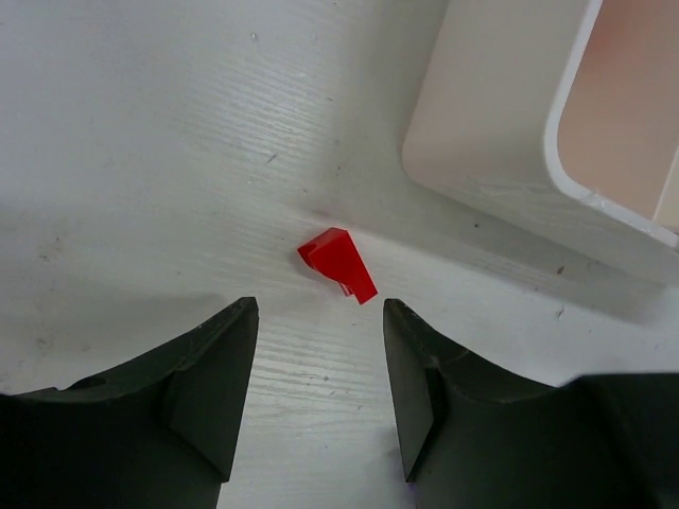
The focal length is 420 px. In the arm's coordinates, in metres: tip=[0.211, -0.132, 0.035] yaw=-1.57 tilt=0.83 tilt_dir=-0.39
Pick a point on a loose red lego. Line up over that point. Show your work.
Loose red lego: pixel (337, 265)
Spot straight below the gripper: (299, 288)
Offset right in the picture: about 0.012 m
Offset up in the picture: about 0.011 m
Picture right, in the arm's axes = (cos(yaw), sin(yaw)) = (cos(-1.57), sin(-1.57)) = (0.001, -1.000)
Picture up, in the arm's axes = (-sin(yaw), cos(yaw)) = (1.000, 0.001)
Move = offset right * picture right + offset up * picture up = 0.012 * (0.001, -1.000) + 0.011 * (1.000, 0.001) = (0.011, -0.012) m
Target = tip + move = (0.211, -0.132) + (0.011, -0.012) = (0.222, -0.144) m
Distance to move = sqrt(0.011^2 + (-0.012)^2) = 0.016 m
Lined up already (within 0.02 m)? 0.016 < 0.02, so yes
